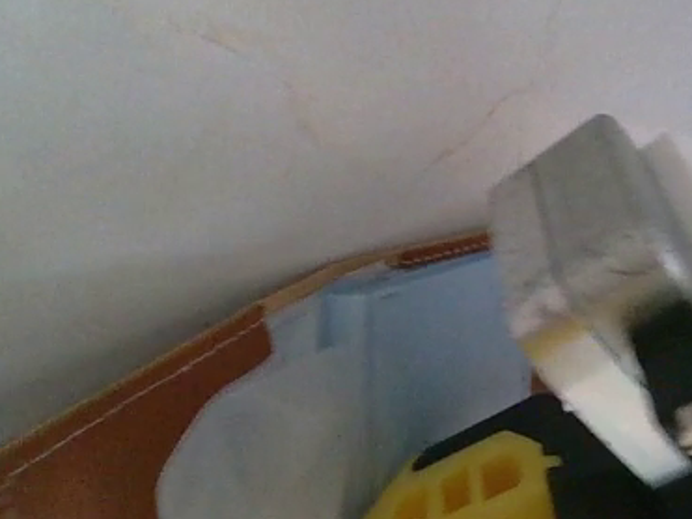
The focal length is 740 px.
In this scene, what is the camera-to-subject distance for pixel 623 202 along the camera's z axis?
3.52 inches

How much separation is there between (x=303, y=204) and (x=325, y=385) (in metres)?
0.041

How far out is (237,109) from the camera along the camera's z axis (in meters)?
0.137

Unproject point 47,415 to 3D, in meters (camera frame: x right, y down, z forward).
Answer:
(-0.049, 0.026, 0.128)

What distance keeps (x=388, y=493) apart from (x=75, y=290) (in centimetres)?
8.7

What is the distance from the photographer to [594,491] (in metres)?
0.136

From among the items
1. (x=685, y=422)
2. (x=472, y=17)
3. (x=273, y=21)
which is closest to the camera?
(x=685, y=422)

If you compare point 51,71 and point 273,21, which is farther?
point 273,21

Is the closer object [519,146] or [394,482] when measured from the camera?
[394,482]

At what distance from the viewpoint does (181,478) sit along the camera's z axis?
14.3 cm

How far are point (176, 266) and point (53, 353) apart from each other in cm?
2.5

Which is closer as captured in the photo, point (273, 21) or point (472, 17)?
point (273, 21)

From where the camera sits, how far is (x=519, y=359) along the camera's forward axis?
0.711ft

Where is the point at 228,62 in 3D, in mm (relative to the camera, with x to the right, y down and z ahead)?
(-20, -35, 134)

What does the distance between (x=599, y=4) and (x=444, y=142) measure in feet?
0.240

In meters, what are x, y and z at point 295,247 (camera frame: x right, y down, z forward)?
(-0.010, -0.002, 0.154)

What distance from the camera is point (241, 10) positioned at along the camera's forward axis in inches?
5.24

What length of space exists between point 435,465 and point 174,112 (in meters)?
0.095

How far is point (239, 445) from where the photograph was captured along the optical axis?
0.151 meters

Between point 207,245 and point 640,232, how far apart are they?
0.271 ft

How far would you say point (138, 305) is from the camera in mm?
134

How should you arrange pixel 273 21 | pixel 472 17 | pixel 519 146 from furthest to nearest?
pixel 519 146 > pixel 472 17 > pixel 273 21

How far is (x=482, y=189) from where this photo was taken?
19.1cm
